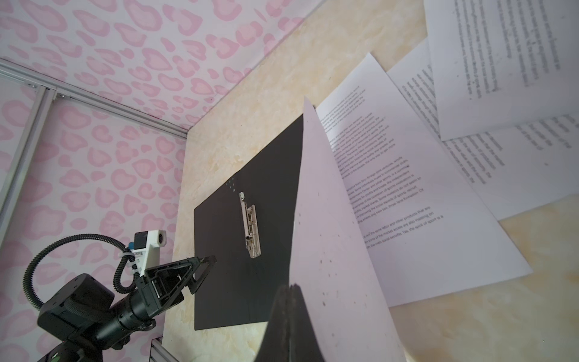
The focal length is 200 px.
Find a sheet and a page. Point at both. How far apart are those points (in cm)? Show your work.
Sheet: at (439, 245), depth ≈ 20.9 cm
Page: at (505, 46), depth ≈ 20.2 cm
Gap in the image plane ≈ 19.9 cm
Depth gap = 20.9 − 20.2 = 0.7 cm
Total distance = √(gap in the image plane² + depth gap²) = √(19.9² + 0.7²) = 19.9 cm
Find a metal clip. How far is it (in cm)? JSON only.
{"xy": [248, 211], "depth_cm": 44.0}
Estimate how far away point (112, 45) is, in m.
0.523
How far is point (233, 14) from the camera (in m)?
0.459
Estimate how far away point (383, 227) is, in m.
0.249
